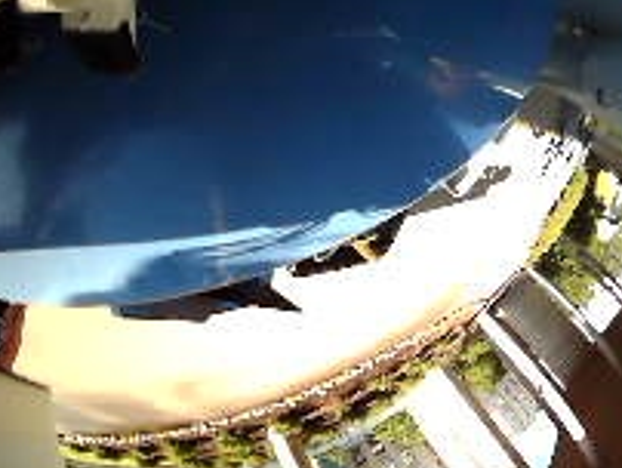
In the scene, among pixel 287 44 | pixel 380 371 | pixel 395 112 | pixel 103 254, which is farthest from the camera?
pixel 380 371

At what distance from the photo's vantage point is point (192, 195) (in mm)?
108

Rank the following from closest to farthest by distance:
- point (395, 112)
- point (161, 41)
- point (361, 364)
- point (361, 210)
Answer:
1. point (161, 41)
2. point (395, 112)
3. point (361, 210)
4. point (361, 364)

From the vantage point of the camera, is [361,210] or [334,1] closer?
[334,1]

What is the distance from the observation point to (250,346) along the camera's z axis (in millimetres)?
1976

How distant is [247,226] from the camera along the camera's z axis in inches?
5.31

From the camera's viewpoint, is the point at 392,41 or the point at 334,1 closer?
the point at 334,1

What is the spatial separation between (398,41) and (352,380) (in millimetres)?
5492

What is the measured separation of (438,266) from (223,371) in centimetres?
269.6

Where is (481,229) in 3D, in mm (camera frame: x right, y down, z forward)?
(2278, -9, 2687)

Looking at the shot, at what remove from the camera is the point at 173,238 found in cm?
11.8

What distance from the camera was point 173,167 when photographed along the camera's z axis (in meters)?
0.095

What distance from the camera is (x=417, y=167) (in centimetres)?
17.0

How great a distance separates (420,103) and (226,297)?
30.7 cm

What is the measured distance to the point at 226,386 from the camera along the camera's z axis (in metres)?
2.379

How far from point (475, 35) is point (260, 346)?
2343mm

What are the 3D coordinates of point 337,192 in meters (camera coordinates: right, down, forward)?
(0.017, -0.026, 0.149)

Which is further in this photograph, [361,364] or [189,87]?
[361,364]

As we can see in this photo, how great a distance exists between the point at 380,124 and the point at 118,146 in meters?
0.142

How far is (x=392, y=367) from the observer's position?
538.4 cm

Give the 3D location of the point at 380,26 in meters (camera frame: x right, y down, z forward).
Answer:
(0.039, -0.107, 0.090)

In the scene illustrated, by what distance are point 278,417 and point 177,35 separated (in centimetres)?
589.5

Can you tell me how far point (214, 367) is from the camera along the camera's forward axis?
198.4cm
